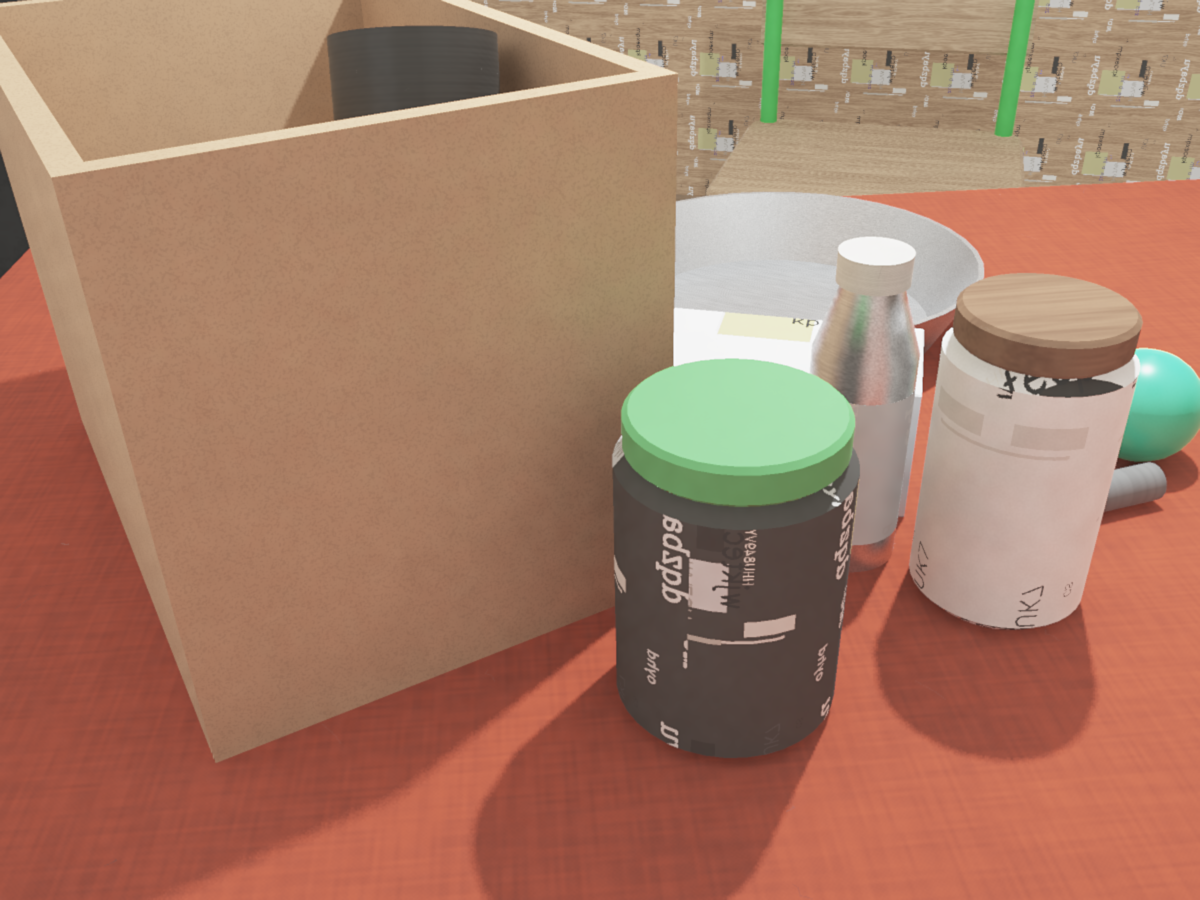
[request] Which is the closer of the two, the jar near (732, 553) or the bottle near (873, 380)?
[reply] The jar
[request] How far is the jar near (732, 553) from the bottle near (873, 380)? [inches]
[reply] Roughly 5.2 inches
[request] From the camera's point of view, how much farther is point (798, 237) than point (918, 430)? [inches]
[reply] Roughly 7.7 inches
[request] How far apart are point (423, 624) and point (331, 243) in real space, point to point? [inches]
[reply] Roughly 6.2 inches
